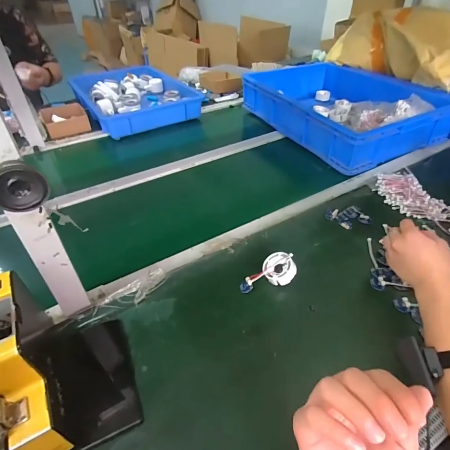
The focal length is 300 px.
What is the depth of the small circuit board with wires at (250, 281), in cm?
53.5
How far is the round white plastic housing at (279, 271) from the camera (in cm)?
54.4
